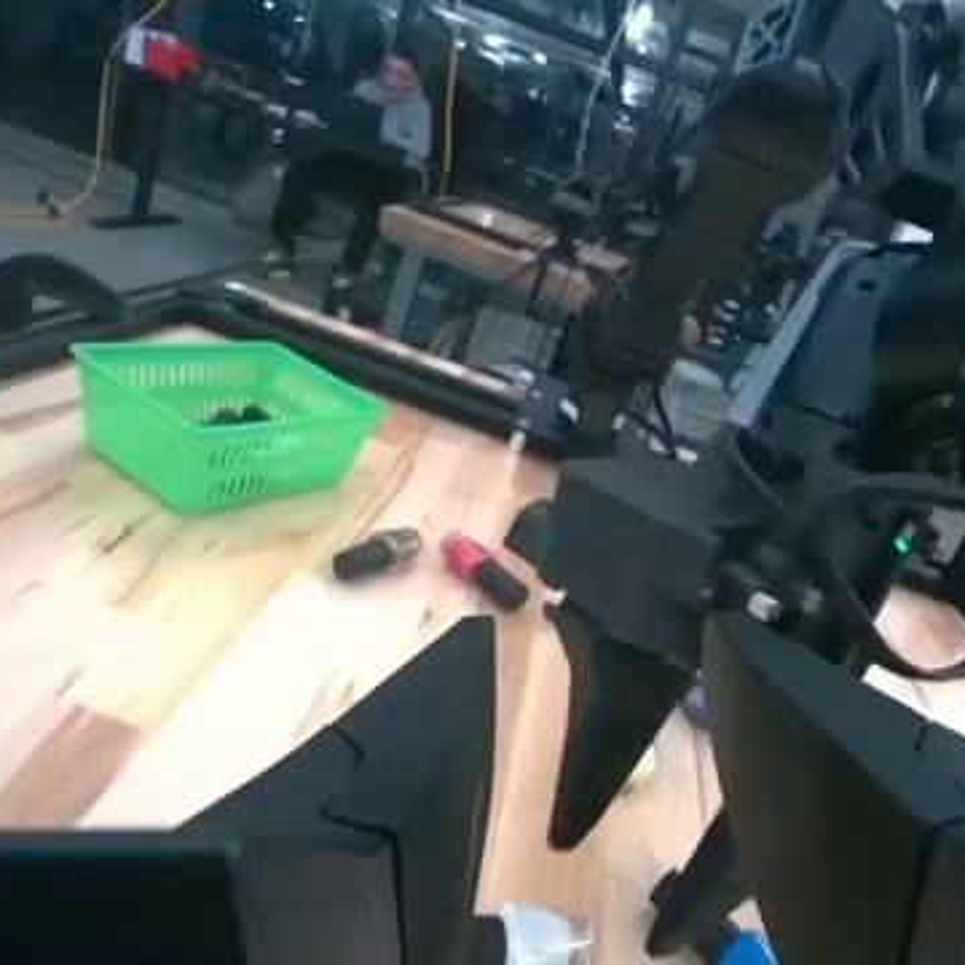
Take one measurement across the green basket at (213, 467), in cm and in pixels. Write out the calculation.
Real size ~ 15.9 cm
Edge pixels: (87, 428), (371, 428)
Apparent size = 371 - 87 = 284 px
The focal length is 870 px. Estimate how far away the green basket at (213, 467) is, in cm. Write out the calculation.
Distance = focal length * real size / apparent size = 870 * 15.9 / 284 = 48.7 cm
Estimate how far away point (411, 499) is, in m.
0.582
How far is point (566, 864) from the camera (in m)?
0.331
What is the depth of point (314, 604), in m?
0.431
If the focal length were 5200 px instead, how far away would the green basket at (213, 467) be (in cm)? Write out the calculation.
Distance = focal length * real size / apparent size = 5200 * 15.9 / 284 = 291.1 cm
